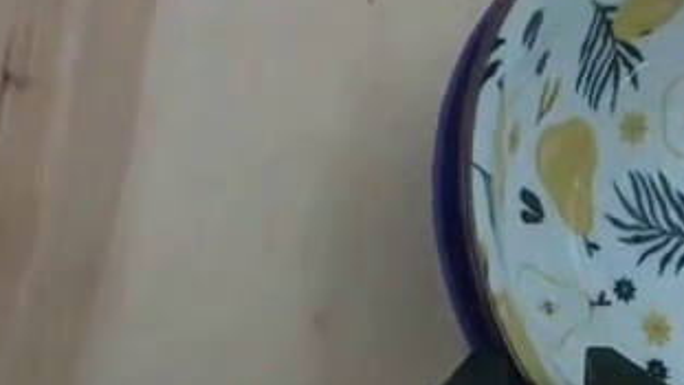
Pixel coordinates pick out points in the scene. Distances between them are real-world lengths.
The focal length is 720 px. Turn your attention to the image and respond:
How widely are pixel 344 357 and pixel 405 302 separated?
0.060ft

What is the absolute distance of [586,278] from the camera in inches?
5.19

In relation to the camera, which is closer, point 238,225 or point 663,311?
point 663,311

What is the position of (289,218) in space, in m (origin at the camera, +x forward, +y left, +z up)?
(0.162, 0.011, -0.006)

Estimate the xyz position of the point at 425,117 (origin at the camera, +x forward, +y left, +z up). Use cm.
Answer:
(17.1, -2.0, 1.8)

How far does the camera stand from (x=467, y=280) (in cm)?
10.3

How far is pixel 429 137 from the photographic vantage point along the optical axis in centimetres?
16.9

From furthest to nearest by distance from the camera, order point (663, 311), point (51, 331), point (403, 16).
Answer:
point (403, 16) > point (51, 331) > point (663, 311)

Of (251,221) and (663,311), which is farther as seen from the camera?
(251,221)

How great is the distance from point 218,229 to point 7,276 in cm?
4.1

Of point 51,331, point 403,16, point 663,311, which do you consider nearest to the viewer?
point 663,311

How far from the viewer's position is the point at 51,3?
0.170 m

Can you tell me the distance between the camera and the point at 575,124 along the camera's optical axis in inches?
5.30

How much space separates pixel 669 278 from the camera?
0.443ft

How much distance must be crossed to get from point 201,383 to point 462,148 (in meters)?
0.081

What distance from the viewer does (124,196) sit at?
161mm

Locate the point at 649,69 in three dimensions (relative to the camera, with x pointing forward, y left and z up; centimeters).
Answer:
(13.6, -6.1, 2.5)

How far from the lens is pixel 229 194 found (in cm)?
16.3

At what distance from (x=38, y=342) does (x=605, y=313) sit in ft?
0.368

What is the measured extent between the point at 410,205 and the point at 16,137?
3.26 inches

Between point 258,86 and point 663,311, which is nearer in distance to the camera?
point 663,311

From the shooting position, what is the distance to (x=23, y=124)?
0.163 metres

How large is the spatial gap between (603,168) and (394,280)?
0.053 metres
